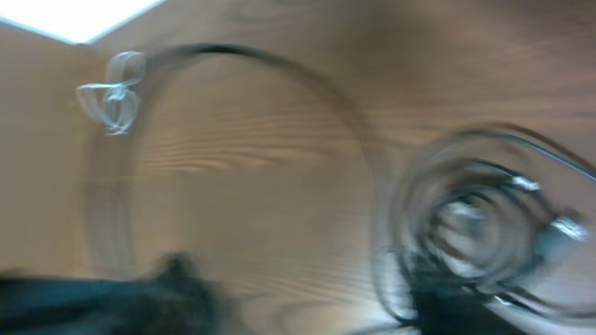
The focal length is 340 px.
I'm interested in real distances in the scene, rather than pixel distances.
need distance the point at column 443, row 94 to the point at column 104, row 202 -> Just about 69.0 centimetres.
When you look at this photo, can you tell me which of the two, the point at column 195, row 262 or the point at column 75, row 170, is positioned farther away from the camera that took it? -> The point at column 75, row 170 sits farther back.
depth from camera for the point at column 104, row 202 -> Looks like 71.9 centimetres.
